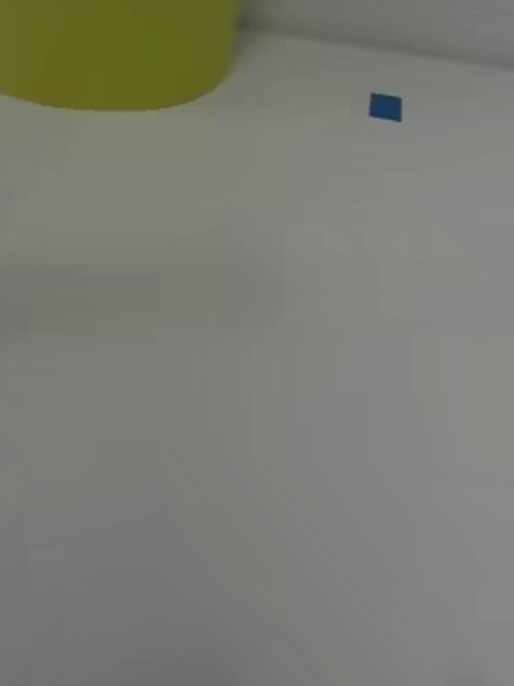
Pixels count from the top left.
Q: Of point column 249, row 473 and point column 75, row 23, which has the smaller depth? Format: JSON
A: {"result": "point column 249, row 473"}
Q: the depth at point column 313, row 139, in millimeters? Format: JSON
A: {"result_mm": 436}
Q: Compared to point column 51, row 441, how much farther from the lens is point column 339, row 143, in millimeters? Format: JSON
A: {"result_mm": 201}
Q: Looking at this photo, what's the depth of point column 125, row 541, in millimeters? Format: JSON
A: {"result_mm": 207}
